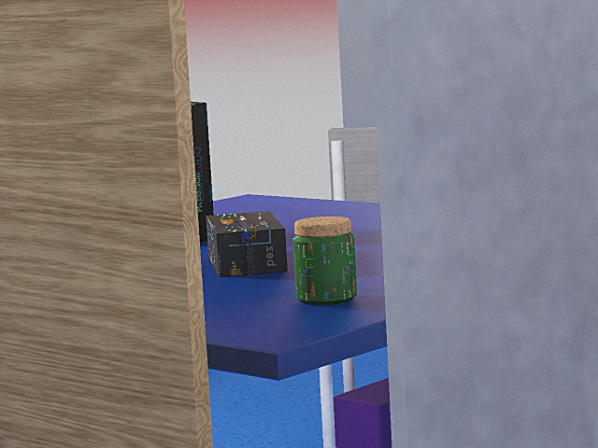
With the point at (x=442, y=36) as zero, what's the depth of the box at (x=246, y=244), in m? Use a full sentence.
Subtracting the depth of the point at (x=442, y=36) from that of the box at (x=246, y=244) gives 0.56 m.
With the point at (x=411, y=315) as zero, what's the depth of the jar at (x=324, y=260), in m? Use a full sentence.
Subtracting the depth of the point at (x=411, y=315) from that of the jar at (x=324, y=260) gives 0.33 m.
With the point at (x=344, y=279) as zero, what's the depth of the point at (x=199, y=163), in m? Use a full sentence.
Subtracting the depth of the point at (x=344, y=279) from that of the point at (x=199, y=163) gives 0.50 m.
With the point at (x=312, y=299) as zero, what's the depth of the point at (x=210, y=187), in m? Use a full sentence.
Subtracting the depth of the point at (x=312, y=299) from that of the point at (x=210, y=187) gives 0.51 m.
